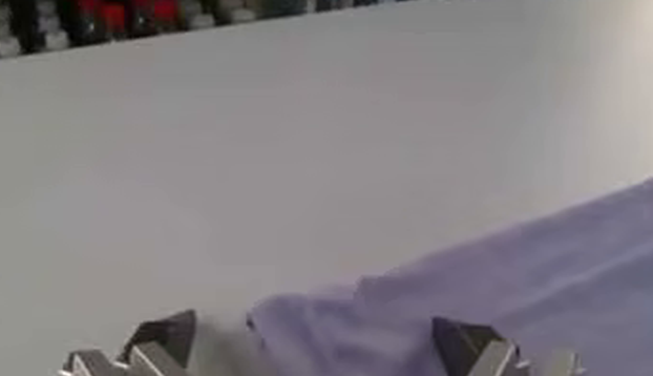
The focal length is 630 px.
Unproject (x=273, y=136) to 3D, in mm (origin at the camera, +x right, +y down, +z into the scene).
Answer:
(-28, -27, 331)

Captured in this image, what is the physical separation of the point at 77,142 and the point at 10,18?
761 mm

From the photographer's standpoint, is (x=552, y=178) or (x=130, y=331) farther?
(x=552, y=178)

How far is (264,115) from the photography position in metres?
0.347

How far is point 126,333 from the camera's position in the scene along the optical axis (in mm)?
224

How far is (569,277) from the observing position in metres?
0.266

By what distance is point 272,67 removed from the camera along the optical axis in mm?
393

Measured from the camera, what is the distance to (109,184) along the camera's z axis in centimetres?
28.8

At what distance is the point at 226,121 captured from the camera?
0.339 metres

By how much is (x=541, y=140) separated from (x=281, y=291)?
184 mm

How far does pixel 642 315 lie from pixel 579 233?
49mm

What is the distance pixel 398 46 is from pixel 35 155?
0.245 meters

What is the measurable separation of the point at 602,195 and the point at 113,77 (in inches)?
10.79

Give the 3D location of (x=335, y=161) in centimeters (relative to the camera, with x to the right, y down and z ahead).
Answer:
(0.4, -1.3, 31.9)

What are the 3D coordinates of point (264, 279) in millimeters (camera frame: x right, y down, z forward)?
(-25, 36, 251)

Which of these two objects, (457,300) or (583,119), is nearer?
(457,300)

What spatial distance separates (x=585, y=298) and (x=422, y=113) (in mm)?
146

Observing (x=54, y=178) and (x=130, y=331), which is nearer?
(x=130, y=331)

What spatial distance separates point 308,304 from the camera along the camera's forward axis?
0.774 feet

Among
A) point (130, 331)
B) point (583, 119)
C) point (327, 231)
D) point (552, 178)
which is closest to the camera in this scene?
point (130, 331)

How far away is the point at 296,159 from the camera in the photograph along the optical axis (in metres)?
0.317

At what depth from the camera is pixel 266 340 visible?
0.223 meters

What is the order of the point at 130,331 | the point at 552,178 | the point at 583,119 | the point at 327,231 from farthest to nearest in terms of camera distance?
1. the point at 583,119
2. the point at 552,178
3. the point at 327,231
4. the point at 130,331
